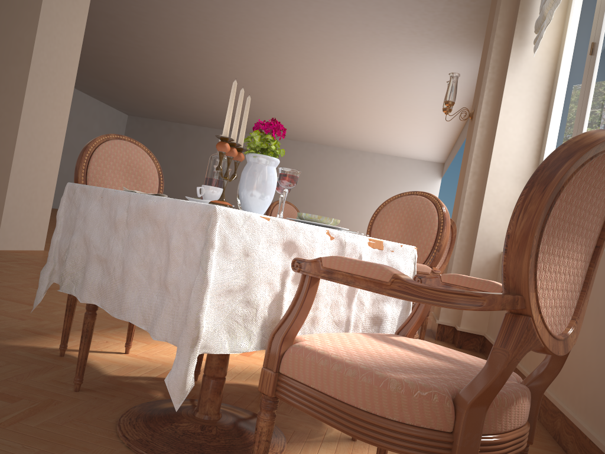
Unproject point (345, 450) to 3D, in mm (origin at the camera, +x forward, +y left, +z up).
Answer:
(1668, -138, -692)

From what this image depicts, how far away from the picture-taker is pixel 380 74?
1025cm

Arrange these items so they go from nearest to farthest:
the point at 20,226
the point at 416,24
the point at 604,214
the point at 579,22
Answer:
1. the point at 604,214
2. the point at 579,22
3. the point at 20,226
4. the point at 416,24

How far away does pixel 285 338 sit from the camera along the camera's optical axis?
1.09 meters

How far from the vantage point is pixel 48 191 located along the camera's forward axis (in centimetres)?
534

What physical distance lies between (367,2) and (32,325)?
646 centimetres

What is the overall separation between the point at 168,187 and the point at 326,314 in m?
19.7

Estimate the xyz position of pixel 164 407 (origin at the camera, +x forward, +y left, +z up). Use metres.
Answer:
(1.66, 0.44, -0.55)

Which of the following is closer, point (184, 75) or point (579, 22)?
point (579, 22)

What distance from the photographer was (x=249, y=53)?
1043cm

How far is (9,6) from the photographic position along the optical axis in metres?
4.85

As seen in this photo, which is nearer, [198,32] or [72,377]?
[72,377]

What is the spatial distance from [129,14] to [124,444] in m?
9.65

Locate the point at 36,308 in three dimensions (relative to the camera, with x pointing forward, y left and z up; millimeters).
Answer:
(2805, 1425, -404)

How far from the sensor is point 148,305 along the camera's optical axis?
118 cm

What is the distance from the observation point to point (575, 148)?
2.77 ft

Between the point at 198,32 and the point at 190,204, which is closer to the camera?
the point at 190,204

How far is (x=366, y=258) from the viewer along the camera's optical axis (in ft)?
4.68

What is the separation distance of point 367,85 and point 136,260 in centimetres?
1050

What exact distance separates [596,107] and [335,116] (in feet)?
38.6

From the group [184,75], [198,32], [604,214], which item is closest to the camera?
[604,214]

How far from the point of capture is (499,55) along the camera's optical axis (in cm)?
428

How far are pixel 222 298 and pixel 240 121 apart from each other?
56.0 feet
